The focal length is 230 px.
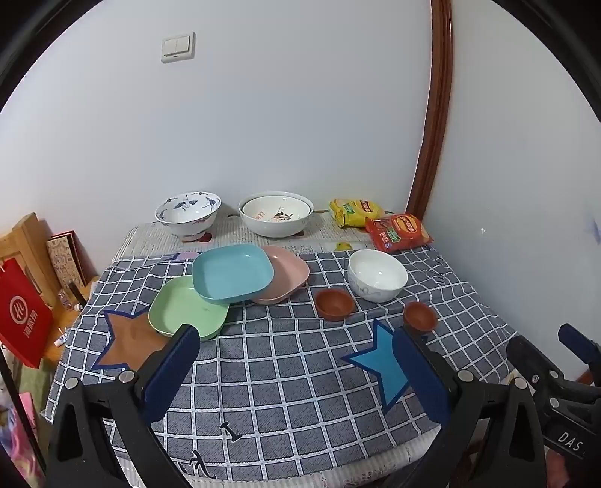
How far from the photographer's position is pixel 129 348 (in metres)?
0.287

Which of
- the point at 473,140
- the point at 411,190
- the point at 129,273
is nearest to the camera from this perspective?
the point at 129,273

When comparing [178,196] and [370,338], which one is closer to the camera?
[370,338]

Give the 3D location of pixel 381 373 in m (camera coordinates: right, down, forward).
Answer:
(0.131, 0.174, 0.311)

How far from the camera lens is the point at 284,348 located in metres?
0.343

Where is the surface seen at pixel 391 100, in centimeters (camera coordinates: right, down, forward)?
(30.1, -51.1, 56.0)

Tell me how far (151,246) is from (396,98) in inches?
33.59

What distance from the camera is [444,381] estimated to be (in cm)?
6.4

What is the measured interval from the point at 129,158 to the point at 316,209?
617 millimetres

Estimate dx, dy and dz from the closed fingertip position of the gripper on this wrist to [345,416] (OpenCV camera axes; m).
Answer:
(0.065, 0.176, 0.127)

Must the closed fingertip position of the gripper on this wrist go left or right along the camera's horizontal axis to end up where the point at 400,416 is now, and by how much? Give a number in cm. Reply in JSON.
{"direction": "right", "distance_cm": 14.9}

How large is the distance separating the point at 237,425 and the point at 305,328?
0.628 ft

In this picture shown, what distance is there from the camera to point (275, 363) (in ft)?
1.052

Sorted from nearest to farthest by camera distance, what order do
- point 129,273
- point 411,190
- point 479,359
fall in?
point 479,359 → point 129,273 → point 411,190

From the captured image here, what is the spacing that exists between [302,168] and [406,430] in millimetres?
677

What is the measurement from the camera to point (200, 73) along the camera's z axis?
1.369 ft

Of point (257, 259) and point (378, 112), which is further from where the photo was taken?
point (378, 112)

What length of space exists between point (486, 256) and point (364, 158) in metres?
0.494

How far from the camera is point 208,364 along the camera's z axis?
299 mm

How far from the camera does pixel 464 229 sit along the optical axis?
595 mm

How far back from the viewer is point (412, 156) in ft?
2.274

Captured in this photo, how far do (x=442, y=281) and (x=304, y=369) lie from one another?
38.3cm

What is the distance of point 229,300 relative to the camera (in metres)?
0.345

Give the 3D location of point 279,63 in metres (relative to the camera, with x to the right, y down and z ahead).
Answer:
(-0.048, -0.531, 0.449)

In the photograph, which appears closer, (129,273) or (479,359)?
(479,359)

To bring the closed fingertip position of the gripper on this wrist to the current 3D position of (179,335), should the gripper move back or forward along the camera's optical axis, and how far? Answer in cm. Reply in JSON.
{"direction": "back", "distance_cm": 4.3}

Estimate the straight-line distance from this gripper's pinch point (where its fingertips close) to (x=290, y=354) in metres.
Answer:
0.232
